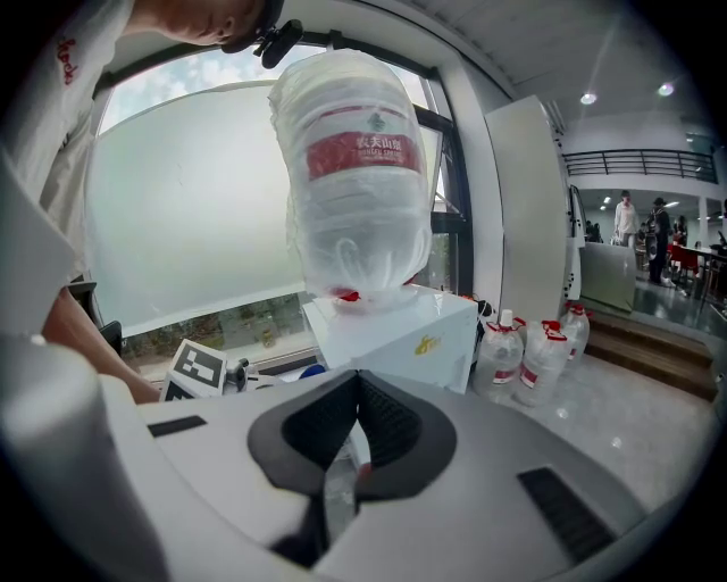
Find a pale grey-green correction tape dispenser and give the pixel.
not in the image
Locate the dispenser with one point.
(392, 324)
